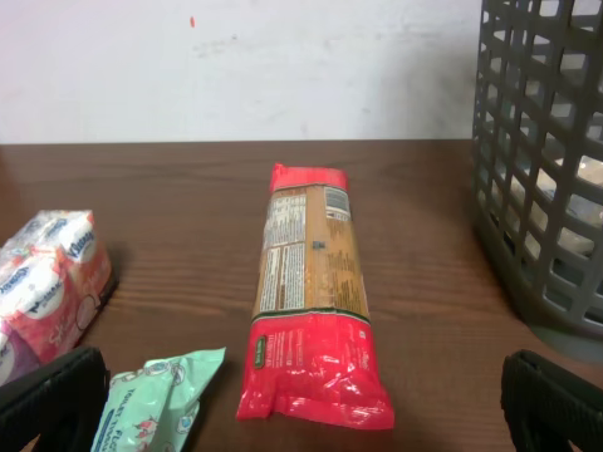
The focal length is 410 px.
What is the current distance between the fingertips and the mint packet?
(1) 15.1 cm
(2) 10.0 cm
(1)
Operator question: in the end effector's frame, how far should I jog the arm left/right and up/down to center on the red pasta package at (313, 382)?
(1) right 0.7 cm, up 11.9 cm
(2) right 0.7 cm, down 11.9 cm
(2)
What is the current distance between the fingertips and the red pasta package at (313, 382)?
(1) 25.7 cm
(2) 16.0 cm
(2)
